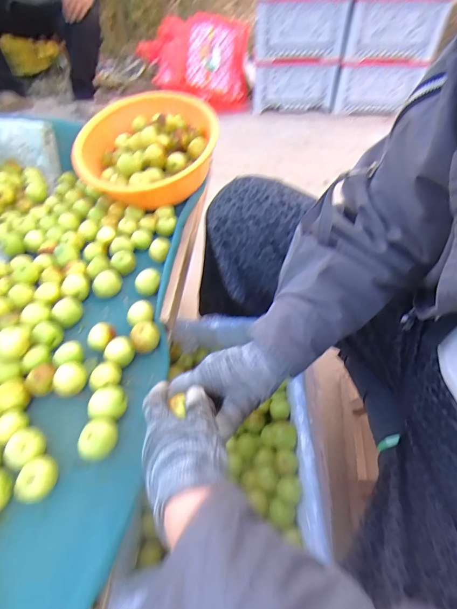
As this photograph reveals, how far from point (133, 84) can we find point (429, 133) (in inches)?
108.07

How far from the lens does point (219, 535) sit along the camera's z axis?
0.178 meters

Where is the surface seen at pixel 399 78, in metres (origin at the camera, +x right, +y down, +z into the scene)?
(0.866, -1.145, 1.643)

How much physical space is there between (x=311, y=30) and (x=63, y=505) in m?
2.031

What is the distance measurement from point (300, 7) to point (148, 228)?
1.603m

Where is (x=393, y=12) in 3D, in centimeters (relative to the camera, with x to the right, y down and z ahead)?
(73.8, -131.0, 144.9)

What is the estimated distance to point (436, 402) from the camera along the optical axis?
13.54 inches

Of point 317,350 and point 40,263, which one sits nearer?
point 317,350

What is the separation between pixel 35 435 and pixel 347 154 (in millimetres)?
1678

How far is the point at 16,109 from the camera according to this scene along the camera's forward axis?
1907 mm

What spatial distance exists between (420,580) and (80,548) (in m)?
0.296

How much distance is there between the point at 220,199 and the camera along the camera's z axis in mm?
469

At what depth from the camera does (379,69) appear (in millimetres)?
1641

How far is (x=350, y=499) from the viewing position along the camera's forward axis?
0.606 metres

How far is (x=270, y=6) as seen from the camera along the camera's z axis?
1.463 metres

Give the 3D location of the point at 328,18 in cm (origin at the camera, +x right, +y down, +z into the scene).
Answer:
(46.5, -133.3, 150.6)

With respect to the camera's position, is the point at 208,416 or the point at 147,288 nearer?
the point at 208,416

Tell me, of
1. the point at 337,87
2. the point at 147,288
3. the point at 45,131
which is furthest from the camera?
the point at 337,87

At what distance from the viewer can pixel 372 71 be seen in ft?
5.428

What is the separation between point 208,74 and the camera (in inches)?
69.22

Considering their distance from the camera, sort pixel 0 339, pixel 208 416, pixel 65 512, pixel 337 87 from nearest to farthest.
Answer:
pixel 208 416 < pixel 65 512 < pixel 0 339 < pixel 337 87

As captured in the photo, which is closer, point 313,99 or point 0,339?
point 0,339

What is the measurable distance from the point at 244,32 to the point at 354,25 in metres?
0.771
